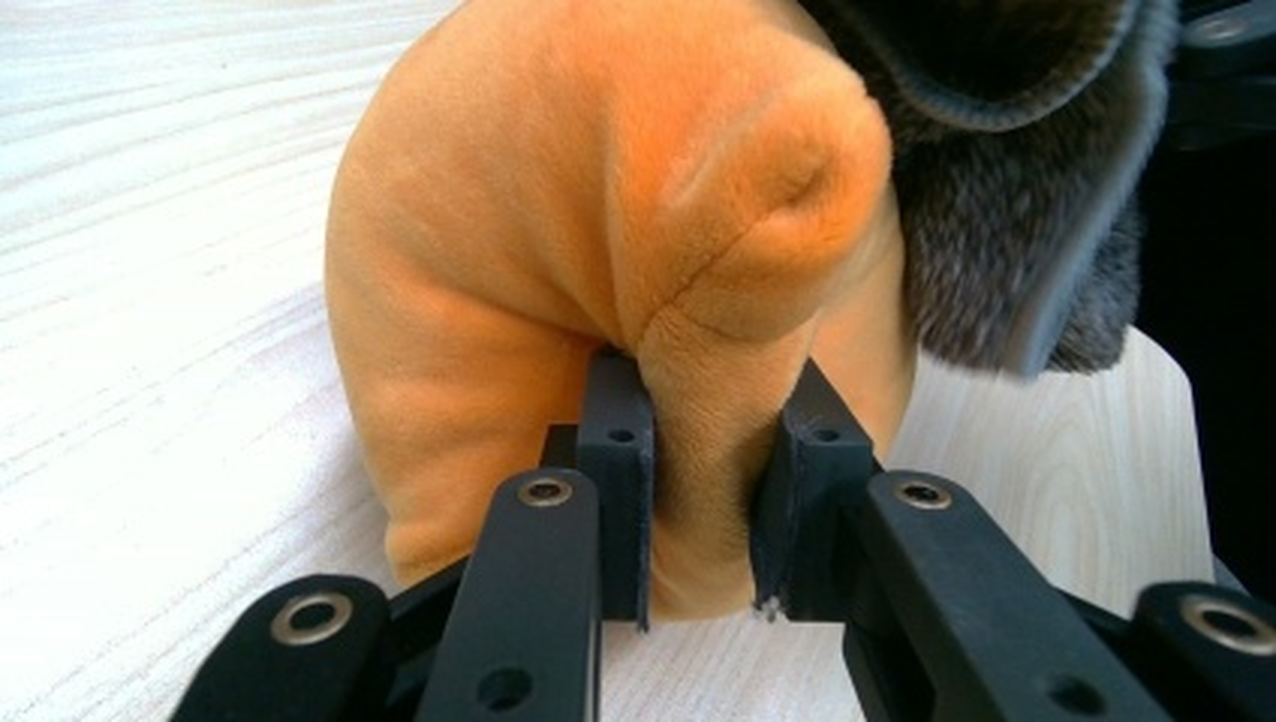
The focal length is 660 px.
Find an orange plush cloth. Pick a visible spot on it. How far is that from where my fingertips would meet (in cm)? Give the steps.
Where the fingertips would meet: pixel (693, 404), depth ≈ 11.4 cm
Orange plush cloth: pixel (612, 178), depth ≈ 7.3 cm
Forward = object depth - fingertip depth = 7.3 - 11.4 = -4.1 cm
Right of the fingertips ≈ -1.2 cm
Down from the fingertips ≈ -2.8 cm
Distance = √(forward² + right² + down²) = √((-4.1)² + (-1.2)² + (-2.8)²) = 5.1 cm
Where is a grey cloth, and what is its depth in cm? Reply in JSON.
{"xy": [1015, 82], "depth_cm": 10.0}
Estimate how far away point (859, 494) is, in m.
0.077
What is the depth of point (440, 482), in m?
0.100
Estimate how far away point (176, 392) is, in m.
0.145
